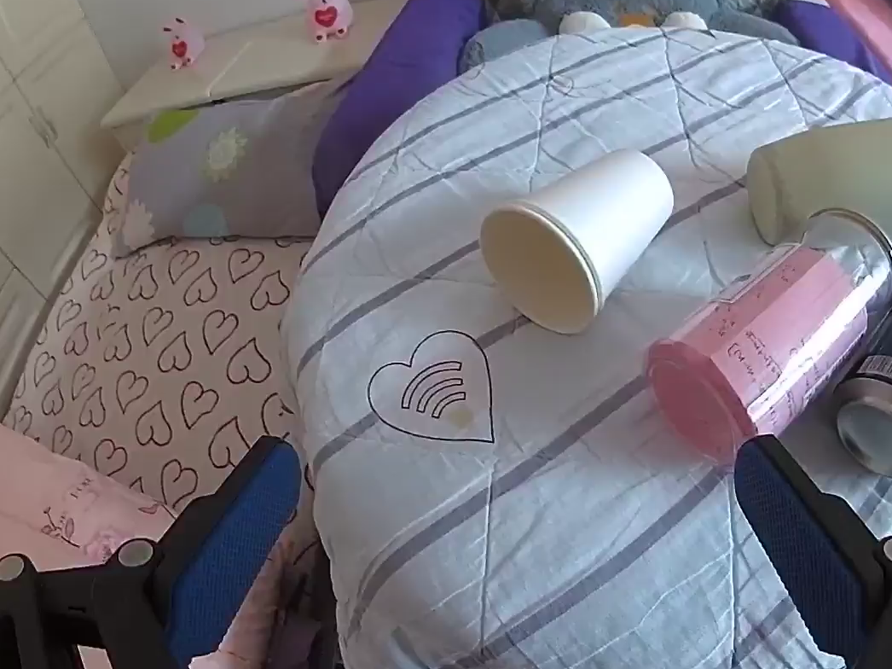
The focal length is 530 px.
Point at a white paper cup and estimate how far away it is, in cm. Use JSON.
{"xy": [560, 246], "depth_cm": 23.0}
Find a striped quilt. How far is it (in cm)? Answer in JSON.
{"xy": [532, 549], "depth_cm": 20.7}
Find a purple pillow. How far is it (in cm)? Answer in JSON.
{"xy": [414, 61], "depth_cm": 78.2}
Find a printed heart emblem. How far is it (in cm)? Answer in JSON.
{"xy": [437, 396], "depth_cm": 25.7}
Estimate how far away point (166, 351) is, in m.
0.837
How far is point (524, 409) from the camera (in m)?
0.249
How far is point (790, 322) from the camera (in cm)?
19.4
